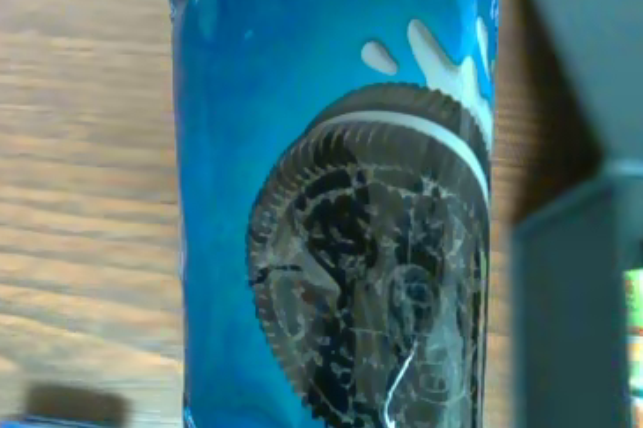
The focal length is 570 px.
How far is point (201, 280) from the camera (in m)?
0.064
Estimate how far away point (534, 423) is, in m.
0.219
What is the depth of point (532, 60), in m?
0.265
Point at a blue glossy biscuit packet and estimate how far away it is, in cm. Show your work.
Position in the image: (335, 37)
Edge pixels: (184, 258), (487, 258)
Apparent size = 487 - 184 = 303 px
True size ≈ 3.5 cm
Depth = focal length × true size / apparent size = 570 × 3.5 / 303 = 6.6 cm
